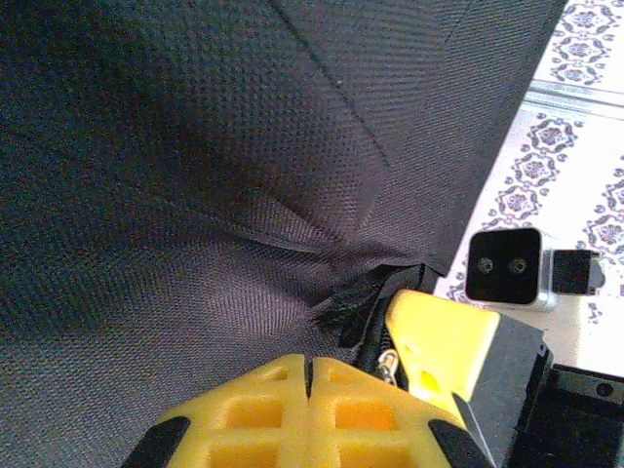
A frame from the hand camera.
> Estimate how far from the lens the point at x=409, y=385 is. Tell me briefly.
Along the camera's viewing axis, the point at x=409, y=385 is 0.143 meters out.
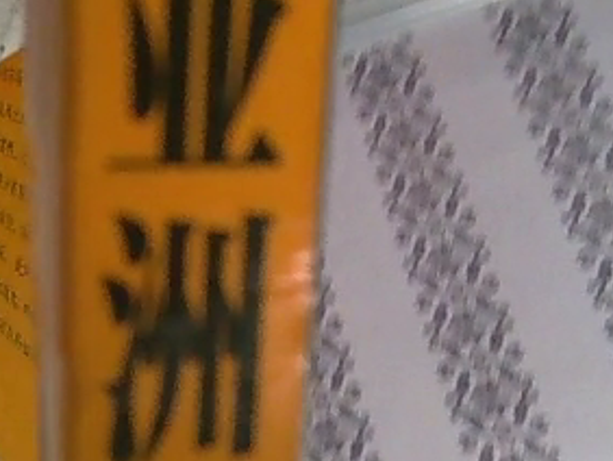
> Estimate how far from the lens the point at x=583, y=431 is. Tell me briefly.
Along the camera's viewing axis, the point at x=583, y=431 is 0.726 meters out.
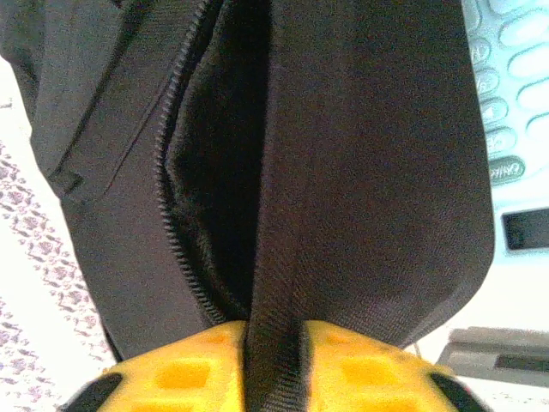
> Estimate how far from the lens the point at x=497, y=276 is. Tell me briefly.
Along the camera's viewing axis, the point at x=497, y=276 is 0.204 meters out.
